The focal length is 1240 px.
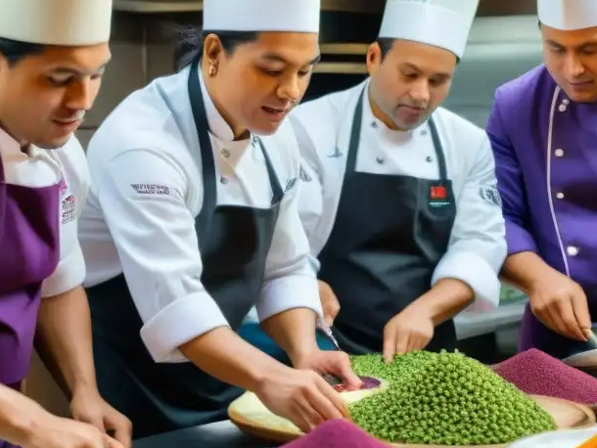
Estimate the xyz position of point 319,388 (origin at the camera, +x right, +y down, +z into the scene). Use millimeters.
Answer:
(30, 235, 1774)

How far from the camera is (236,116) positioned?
7.43 ft

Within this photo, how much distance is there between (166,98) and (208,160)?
0.50ft

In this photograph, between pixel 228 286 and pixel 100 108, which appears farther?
pixel 100 108

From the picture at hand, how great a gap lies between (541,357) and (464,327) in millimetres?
1857

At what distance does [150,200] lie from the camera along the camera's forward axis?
2108 mm

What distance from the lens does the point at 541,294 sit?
107 inches

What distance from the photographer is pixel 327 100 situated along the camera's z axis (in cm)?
310

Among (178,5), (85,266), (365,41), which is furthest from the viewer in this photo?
(365,41)

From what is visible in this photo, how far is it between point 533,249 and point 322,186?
53cm

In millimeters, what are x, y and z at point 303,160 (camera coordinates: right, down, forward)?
(13, -151, 2984)

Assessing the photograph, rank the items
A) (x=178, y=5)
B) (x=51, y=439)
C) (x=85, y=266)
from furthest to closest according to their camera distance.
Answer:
(x=178, y=5)
(x=85, y=266)
(x=51, y=439)

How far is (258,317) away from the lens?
247cm

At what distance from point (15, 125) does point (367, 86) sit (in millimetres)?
1443

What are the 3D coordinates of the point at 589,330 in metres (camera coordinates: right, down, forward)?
(0.60, 0.22, 2.54)

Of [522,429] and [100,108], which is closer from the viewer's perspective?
[522,429]

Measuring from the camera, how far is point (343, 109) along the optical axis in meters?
3.08

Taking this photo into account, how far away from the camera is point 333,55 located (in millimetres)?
4575

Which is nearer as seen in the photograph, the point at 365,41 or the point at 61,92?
the point at 61,92

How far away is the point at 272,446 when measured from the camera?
6.15ft

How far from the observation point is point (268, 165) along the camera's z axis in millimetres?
2410

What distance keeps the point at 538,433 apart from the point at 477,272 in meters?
1.15

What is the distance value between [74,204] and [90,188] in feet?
0.69
